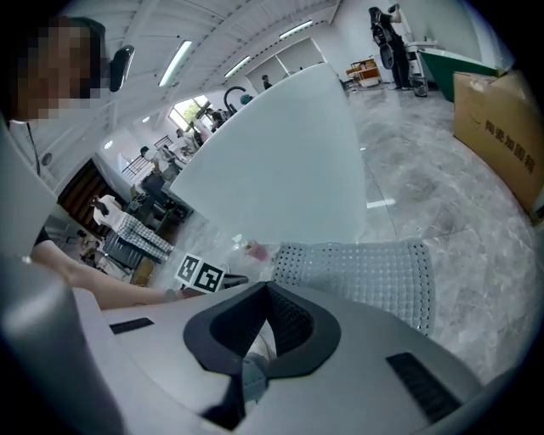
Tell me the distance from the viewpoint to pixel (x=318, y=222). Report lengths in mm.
435 mm
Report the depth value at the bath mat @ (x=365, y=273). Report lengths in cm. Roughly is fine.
38 cm
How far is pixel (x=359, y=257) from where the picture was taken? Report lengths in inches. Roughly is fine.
17 in
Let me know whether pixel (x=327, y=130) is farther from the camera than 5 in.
yep
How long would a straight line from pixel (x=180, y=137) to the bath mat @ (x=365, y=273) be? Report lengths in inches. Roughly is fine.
154 in
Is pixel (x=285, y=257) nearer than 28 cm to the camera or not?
nope
